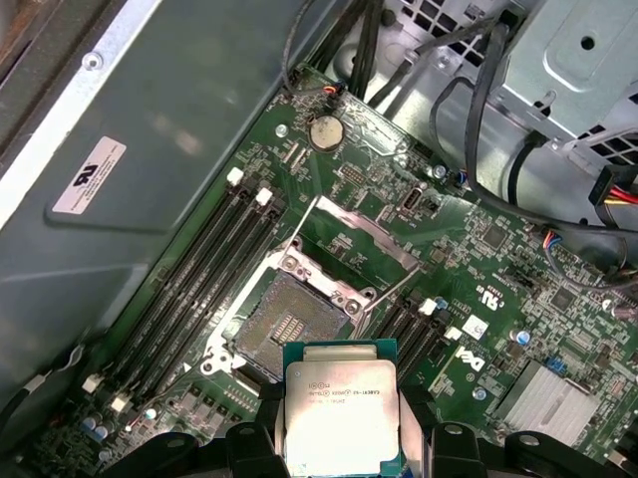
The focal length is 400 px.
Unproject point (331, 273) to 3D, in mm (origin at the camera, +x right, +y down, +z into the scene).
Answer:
(8, 18, 241)

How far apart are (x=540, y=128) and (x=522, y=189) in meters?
0.093

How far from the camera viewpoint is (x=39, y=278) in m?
0.146

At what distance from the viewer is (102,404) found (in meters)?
0.242

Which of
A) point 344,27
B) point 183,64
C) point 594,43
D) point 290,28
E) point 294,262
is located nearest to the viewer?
point 183,64

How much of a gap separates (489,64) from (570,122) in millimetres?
42

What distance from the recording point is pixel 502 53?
0.170 m

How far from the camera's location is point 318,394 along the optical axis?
0.467 feet

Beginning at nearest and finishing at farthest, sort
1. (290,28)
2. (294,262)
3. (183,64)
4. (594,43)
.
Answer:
1. (183,64)
2. (594,43)
3. (290,28)
4. (294,262)

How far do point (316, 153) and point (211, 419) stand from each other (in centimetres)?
17.4

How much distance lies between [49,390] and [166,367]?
0.064m

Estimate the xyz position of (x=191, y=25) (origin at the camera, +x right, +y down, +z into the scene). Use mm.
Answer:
(-42, -72, 129)

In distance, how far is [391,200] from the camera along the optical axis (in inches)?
9.61

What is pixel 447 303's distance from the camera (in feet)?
0.798

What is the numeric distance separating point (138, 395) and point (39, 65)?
0.659ft

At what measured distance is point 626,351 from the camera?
0.805ft

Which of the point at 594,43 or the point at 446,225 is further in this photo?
the point at 446,225

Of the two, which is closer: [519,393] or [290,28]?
[290,28]

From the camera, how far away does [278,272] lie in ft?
0.789

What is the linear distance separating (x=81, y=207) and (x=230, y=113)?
0.317ft

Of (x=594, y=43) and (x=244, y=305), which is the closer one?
(x=594, y=43)

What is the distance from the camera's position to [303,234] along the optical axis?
0.244 m

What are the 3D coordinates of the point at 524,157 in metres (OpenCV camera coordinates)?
(0.132, -0.055, 0.250)
